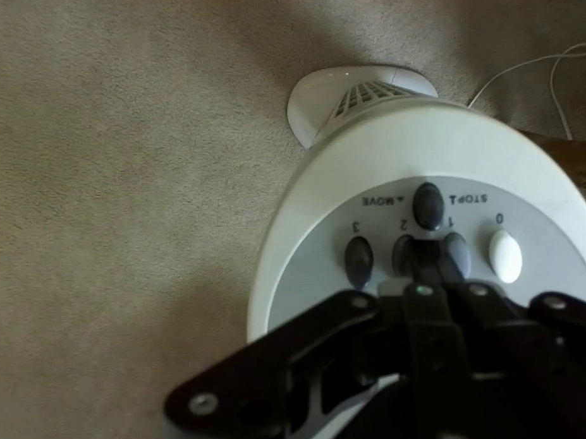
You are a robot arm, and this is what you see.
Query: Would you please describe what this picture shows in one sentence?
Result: A black robotic gripper is reaching over the button panel on top of a white appliance, seen from above on a beige carpet.
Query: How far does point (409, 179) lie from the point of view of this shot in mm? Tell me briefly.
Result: Looks like 157 millimetres.
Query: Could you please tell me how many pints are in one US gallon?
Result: 8 pints
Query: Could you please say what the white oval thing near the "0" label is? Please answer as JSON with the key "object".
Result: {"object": "button"}
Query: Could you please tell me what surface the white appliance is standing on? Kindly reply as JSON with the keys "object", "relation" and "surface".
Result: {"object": "white appliance", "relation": "on", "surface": "carpet"}
